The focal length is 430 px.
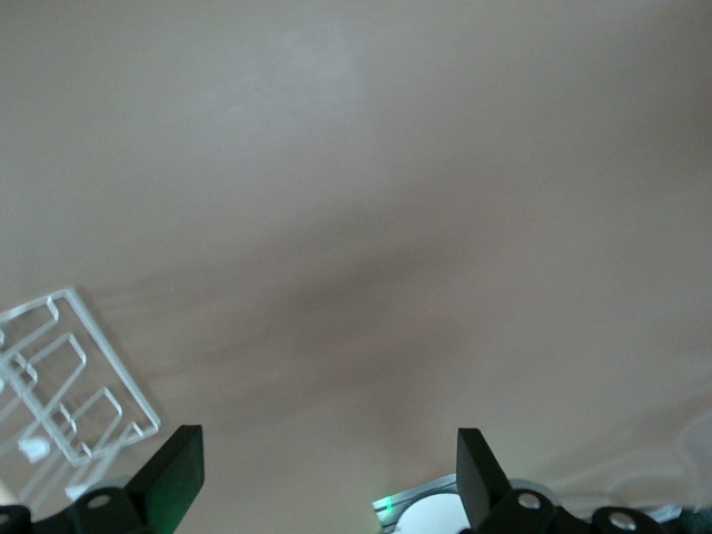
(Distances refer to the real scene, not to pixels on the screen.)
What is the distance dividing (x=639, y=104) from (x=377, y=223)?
0.37m

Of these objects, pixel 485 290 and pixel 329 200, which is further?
pixel 485 290

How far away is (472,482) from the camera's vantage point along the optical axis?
0.13 meters

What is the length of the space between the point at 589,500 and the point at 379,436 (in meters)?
0.41

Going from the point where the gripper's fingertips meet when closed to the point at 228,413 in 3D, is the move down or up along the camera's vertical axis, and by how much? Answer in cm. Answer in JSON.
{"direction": "down", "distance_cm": 14.4}

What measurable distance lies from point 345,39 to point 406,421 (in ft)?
1.74

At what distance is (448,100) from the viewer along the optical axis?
0.53m

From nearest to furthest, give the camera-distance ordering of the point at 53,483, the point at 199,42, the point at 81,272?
the point at 199,42 → the point at 81,272 → the point at 53,483

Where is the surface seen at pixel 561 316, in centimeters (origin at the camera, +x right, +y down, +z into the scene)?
(29.7, 6.6, 63.3)

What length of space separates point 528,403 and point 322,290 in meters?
0.38

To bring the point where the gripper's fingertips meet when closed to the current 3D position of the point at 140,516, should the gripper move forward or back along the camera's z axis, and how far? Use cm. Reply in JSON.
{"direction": "back", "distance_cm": 5.6}

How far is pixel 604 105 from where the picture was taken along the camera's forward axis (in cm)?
54.7

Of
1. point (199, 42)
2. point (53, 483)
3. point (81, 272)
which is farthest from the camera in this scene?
point (53, 483)

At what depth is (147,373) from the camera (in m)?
0.59

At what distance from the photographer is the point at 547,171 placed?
566 millimetres

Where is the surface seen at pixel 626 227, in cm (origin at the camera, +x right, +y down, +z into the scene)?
(37.6, -6.2, 60.1)

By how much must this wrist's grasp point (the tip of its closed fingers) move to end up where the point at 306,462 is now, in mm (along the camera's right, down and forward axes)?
(-72, 232, 500)

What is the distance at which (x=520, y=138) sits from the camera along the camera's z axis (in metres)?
0.55

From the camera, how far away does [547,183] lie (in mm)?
570

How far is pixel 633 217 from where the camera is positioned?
23.50 inches

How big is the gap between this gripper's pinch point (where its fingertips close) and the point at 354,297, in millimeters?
428

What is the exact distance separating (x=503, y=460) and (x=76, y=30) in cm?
82.3

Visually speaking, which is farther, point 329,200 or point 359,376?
point 359,376

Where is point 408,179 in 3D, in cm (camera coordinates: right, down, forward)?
(6.3, -11.8, 55.1)

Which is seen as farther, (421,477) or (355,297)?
(421,477)

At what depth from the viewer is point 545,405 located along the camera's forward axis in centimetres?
67.8

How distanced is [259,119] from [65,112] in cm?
21.9
